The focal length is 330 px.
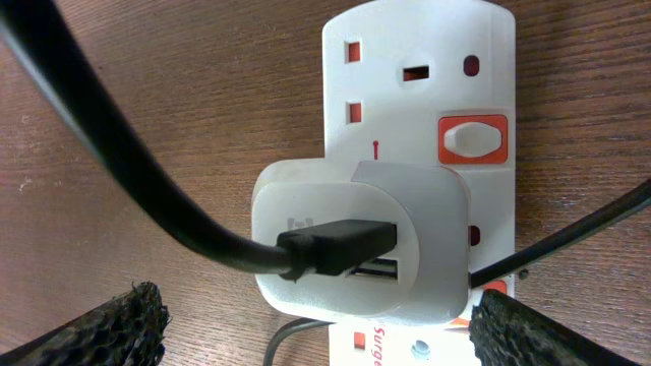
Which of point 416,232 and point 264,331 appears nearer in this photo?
point 416,232

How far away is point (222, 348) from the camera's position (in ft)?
0.618

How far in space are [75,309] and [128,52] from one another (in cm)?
19.7

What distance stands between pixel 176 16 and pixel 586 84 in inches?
8.11

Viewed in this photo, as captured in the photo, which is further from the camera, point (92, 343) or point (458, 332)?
point (458, 332)

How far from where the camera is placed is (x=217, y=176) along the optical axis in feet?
0.608

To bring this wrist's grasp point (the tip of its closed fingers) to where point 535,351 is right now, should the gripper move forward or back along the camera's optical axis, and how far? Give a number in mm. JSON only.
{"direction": "back", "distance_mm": 25}

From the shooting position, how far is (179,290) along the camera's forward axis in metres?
0.201

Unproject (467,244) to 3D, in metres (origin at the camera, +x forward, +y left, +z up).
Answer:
(0.081, -0.036, -0.015)

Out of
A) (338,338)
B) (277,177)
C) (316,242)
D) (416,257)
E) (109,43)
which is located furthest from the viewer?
(109,43)

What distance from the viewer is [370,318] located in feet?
0.286

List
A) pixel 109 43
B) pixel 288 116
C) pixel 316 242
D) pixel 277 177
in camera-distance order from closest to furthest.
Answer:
pixel 316 242 < pixel 277 177 < pixel 288 116 < pixel 109 43

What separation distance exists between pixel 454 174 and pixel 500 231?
0.034m

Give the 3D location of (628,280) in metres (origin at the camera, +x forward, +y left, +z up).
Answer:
(0.110, -0.103, -0.033)

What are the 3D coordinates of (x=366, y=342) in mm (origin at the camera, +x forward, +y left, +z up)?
(123, -16, -60)

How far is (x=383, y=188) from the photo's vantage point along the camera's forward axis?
84mm

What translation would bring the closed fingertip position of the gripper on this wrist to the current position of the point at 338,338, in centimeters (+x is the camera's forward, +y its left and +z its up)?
(3.3, -0.6, -2.6)

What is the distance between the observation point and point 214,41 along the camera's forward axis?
0.183 meters

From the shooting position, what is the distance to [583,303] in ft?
0.378

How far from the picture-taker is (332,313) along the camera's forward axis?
0.092 m

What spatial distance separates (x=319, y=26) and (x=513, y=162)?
0.342 ft

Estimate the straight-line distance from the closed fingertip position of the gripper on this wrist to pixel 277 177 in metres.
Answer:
0.039

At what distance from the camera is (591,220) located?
0.087 meters

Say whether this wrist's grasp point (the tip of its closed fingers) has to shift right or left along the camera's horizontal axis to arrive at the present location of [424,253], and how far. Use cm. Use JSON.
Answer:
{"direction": "right", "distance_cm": 2.5}

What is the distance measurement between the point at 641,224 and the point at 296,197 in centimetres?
11.5

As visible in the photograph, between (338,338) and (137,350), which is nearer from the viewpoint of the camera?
(137,350)

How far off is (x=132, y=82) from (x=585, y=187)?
0.246 m
